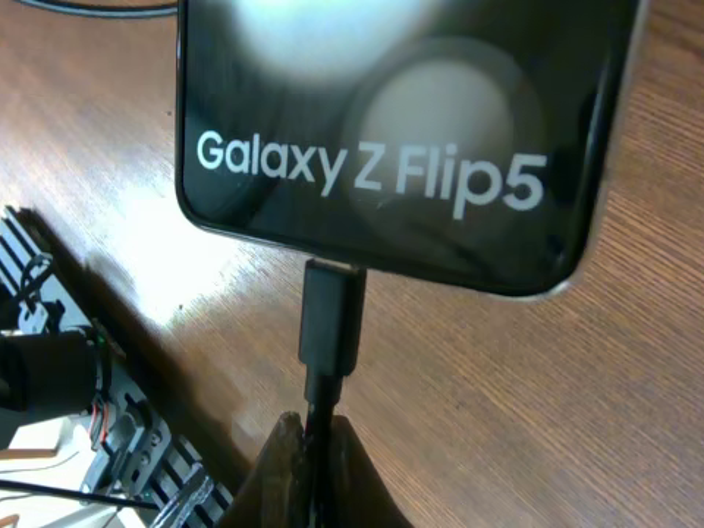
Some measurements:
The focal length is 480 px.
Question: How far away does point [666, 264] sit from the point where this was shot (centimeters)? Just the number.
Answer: 21.4

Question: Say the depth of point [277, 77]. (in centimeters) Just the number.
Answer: 7.0

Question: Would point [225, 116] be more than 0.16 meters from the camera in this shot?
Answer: No

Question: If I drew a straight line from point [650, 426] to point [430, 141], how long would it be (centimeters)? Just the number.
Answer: 21.0

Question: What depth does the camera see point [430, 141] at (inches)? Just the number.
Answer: 2.5

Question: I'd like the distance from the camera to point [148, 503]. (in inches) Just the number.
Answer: 12.7

